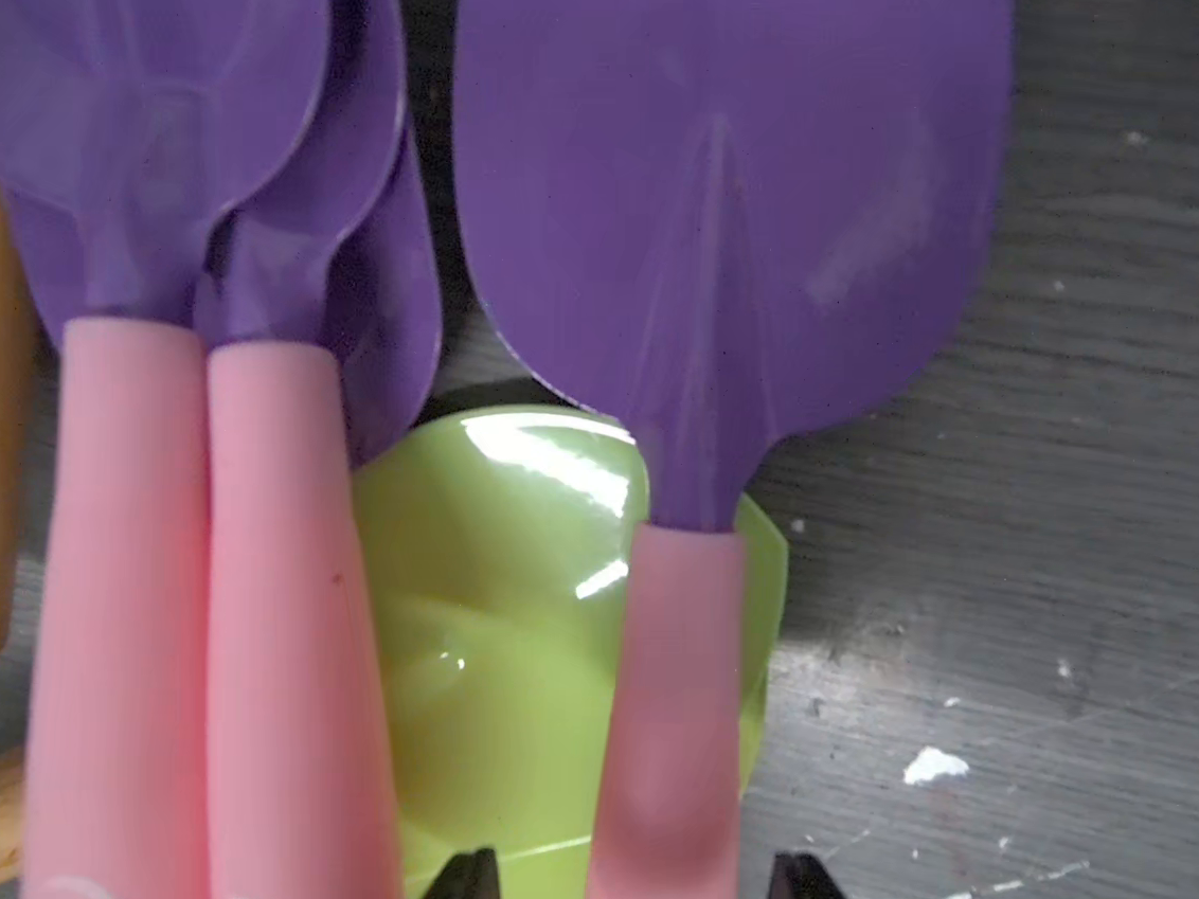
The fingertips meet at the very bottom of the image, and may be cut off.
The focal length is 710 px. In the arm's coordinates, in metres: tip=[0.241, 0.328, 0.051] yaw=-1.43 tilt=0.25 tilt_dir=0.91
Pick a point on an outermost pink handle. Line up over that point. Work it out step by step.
Outermost pink handle: at (665, 835)
Spot straight below the gripper: (653, 887)
Error right in the image ~ 0.001 m
Error up in the image ~ 0.008 m
Image right, in the arm's axes = (cos(yaw), sin(yaw)) = (cos(-1.43), sin(-1.43)) = (0.140, -0.990)
Image up, in the arm's axes = (-sin(yaw), cos(yaw)) = (0.990, 0.140)
Move = error right * image right + error up * image up = 0.001 * (0.140, -0.990) + 0.008 * (0.990, 0.140) = (0.008, 0.000) m
New position = tip + move = (0.241, 0.328) + (0.008, 0.000) = (0.249, 0.328) m
Distance to move = sqrt(0.008**2 + 0.000**2) = 0.008 m
Lined up before moving (within 0.02 m)? 0.008 < 0.02, so yes
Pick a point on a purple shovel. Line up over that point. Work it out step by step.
Purple shovel: at (729, 125)
Spot straight below the gripper: (653, 887)
Error right in the image ~ 0.005 m
Error up in the image ~ 0.090 m
Image right, in the arm's axes = (cos(yaw), sin(yaw)) = (cos(-1.43), sin(-1.43)) = (0.140, -0.990)
Image up, in the arm's axes = (-sin(yaw), cos(yaw)) = (0.990, 0.140)
Move = error right * image right + error up * image up = 0.005 * (0.140, -0.990) + 0.090 * (0.990, 0.140) = (0.090, 0.008) m
New position = tip + move = (0.241, 0.328) + (0.090, 0.008) = (0.331, 0.336) m
Distance to move = sqrt(0.090**2 + 0.008**2) = 0.090 m
Lined up before moving (within 0.02 m)? 0.090 >= 0.02, so no
